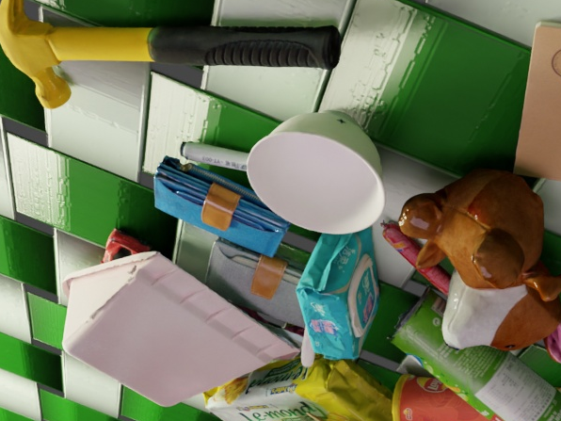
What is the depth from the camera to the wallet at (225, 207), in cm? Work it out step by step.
Opposite edges: (154, 176), (285, 234)
Physical size across the line of sight ≈ 13.8 cm
Size in the image = √((285 − 154)² + (234 − 176)²) = 143 px
Focal length ≈ 860 px
Depth = focal length × physical size ÷ size in the image = 860 × 13.8 ÷ 143 = 83.0 cm
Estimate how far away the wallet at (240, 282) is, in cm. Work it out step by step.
Opposite edges: (205, 279), (301, 312)
Physical size across the line of sight ≈ 11.0 cm
Size in the image = √((301 − 205)² + (312 − 279)²) = 102 px
Depth = focal length × physical size ÷ size in the image = 860 × 11.0 ÷ 102 = 92.7 cm
